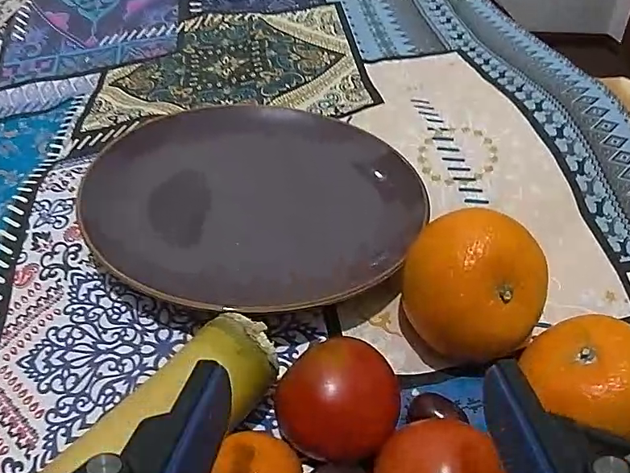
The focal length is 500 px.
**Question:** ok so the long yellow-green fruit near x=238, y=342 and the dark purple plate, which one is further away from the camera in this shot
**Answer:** The dark purple plate.

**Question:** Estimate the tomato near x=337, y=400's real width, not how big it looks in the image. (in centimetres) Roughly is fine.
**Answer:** 4 centimetres.

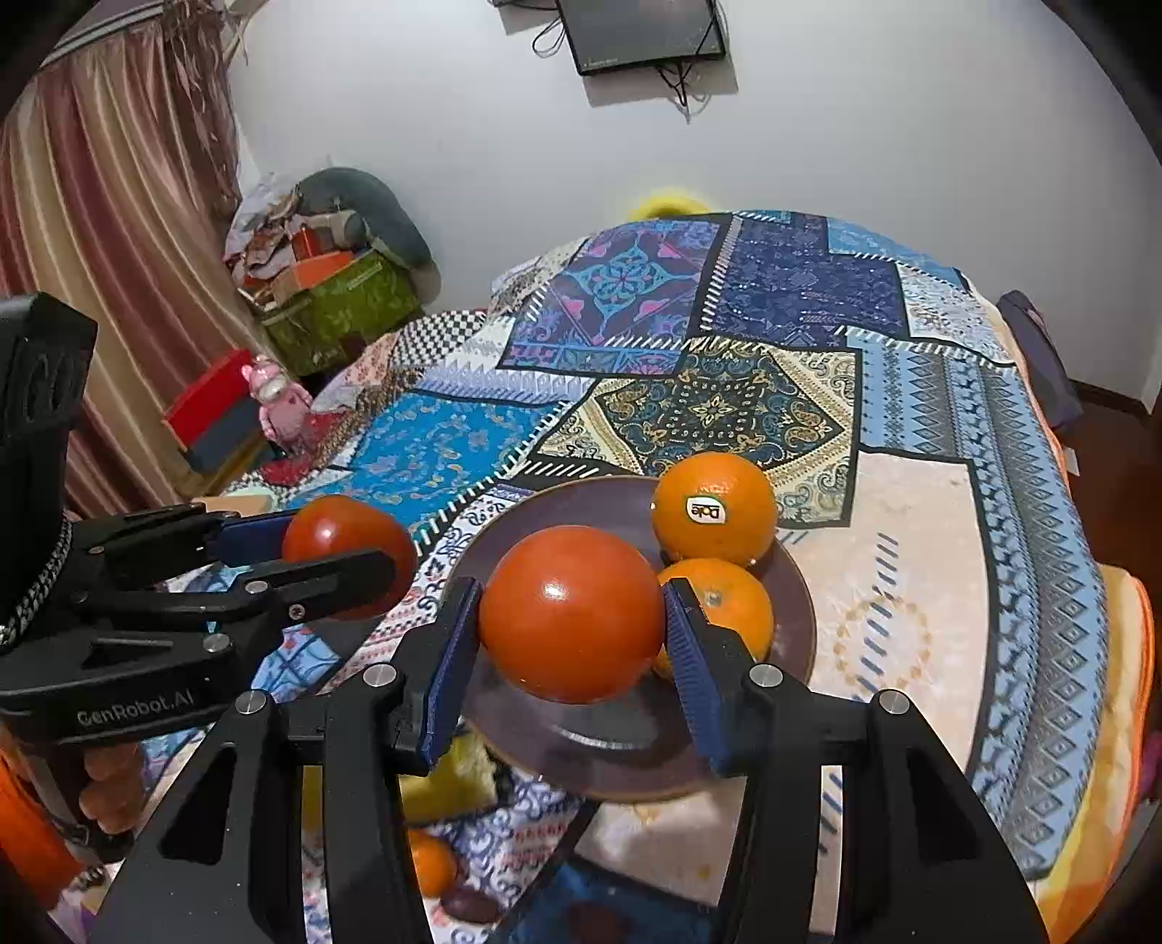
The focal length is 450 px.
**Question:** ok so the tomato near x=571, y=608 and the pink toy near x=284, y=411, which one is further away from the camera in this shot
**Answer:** The pink toy.

